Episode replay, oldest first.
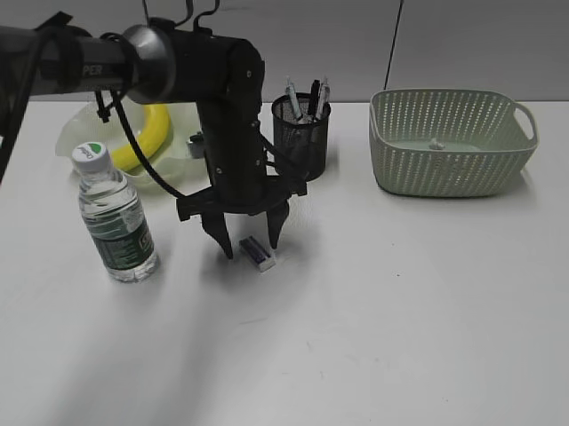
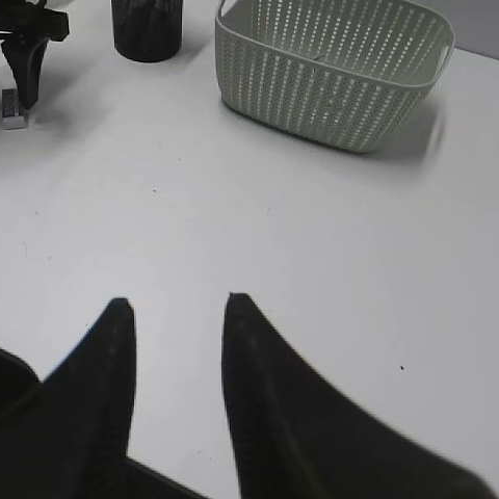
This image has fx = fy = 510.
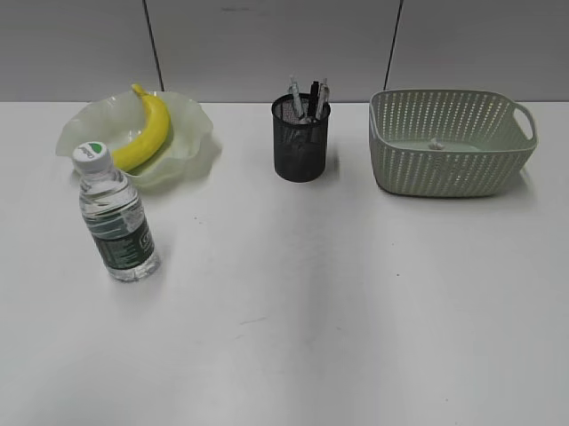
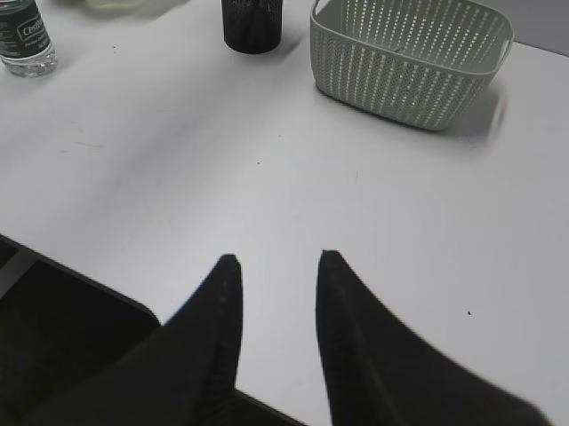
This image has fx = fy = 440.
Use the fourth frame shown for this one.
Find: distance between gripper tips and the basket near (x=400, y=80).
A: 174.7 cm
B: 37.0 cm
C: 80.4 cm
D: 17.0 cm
B: 37.0 cm
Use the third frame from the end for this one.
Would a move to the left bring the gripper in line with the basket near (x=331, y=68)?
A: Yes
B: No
B: No
